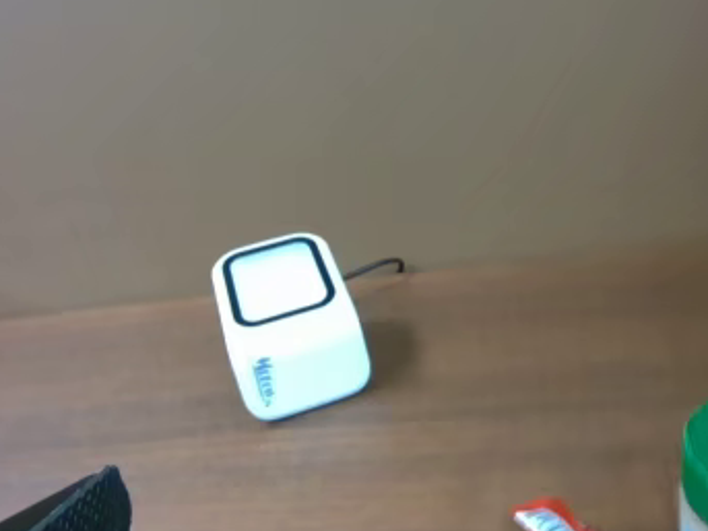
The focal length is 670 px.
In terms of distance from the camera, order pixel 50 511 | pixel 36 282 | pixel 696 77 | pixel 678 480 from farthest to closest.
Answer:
pixel 36 282 → pixel 696 77 → pixel 678 480 → pixel 50 511

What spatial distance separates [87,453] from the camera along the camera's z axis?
48.3 centimetres

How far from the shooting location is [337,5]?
22.05 inches

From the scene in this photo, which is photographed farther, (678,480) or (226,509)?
(226,509)

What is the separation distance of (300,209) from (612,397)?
35.3cm

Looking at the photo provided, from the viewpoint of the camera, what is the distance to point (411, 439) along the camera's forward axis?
41.4cm

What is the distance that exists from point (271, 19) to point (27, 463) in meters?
0.38

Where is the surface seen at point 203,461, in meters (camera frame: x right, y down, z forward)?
(-0.094, 0.125, 0.444)

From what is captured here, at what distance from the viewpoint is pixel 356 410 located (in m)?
0.46

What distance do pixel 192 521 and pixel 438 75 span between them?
389 millimetres

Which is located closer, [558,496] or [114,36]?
[558,496]

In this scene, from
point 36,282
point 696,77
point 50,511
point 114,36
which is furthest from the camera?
point 36,282

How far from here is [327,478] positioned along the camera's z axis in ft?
1.31

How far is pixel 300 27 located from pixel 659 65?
0.30 metres

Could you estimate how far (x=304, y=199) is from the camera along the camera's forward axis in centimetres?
64.6

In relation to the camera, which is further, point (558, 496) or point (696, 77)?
point (696, 77)

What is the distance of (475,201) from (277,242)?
195mm

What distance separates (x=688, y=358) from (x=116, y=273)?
1.814 ft

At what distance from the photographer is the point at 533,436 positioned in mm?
387

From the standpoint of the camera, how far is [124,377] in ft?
1.89

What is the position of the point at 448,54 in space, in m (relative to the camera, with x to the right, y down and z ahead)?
(0.081, -0.178, 0.560)

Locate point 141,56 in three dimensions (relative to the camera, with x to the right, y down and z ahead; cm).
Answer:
(-18.2, -18.2, 61.3)

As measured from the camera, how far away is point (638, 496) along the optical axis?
326mm
